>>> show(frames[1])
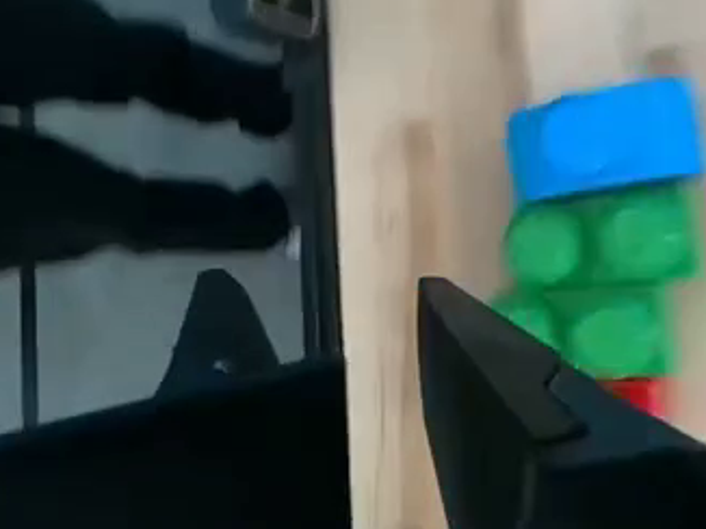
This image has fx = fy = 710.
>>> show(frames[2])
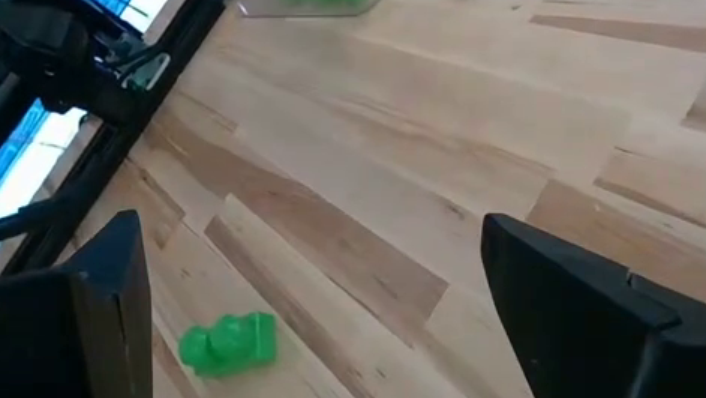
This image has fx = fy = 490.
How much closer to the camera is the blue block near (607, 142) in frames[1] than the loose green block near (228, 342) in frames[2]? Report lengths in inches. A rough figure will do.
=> 4 inches
